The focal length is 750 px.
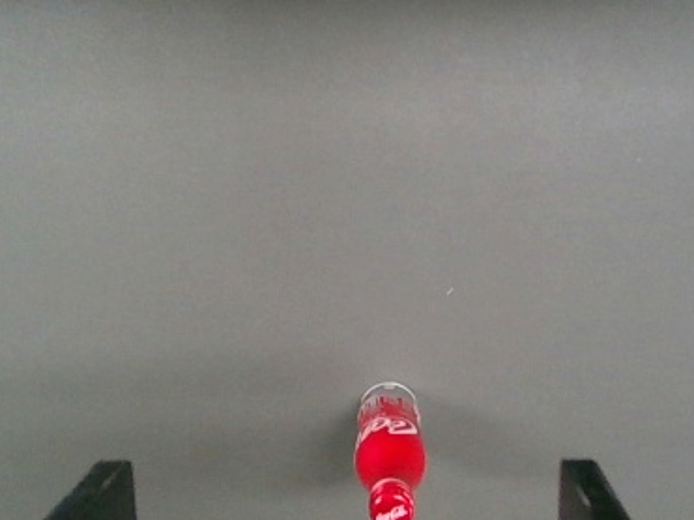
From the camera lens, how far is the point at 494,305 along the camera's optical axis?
0.630m

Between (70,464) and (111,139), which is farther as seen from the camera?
(70,464)

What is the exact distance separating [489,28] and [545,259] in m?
0.199

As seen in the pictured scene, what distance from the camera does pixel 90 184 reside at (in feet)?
2.072

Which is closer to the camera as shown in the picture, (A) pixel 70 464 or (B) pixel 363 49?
(B) pixel 363 49

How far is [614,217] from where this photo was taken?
613 mm

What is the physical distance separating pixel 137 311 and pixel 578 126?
404 millimetres

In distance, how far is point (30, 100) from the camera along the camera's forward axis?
2.049ft

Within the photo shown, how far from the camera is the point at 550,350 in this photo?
0.633 meters

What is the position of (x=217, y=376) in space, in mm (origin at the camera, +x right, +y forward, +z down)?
(-110, 648, 100)

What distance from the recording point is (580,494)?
12.5 centimetres

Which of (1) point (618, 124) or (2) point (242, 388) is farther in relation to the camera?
(2) point (242, 388)

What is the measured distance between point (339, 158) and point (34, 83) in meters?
0.258

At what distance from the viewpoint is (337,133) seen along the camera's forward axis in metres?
0.617

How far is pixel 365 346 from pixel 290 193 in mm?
145

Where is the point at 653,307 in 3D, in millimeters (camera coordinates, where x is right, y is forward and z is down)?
(261, 622, 41)

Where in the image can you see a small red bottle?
(390, 459)

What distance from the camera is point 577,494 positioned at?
12.7cm

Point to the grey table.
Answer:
(341, 150)
